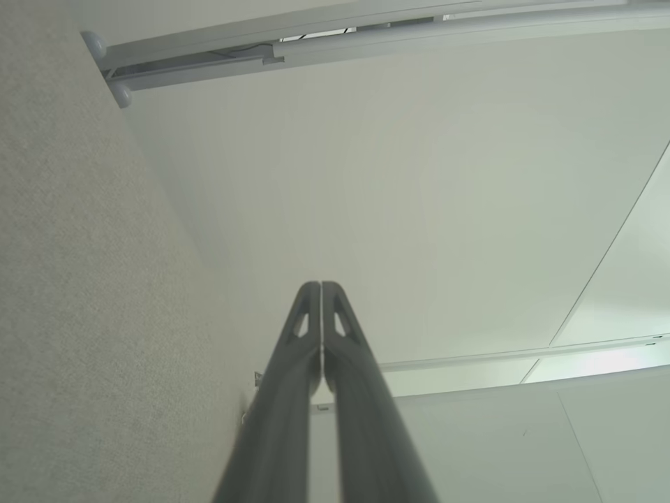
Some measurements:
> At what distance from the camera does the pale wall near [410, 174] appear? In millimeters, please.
688
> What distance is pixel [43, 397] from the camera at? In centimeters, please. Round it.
18
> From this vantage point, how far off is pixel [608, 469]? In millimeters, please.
844
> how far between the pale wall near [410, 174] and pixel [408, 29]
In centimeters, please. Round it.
26
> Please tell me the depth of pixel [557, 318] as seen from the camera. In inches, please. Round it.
41
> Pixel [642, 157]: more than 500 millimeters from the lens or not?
Yep
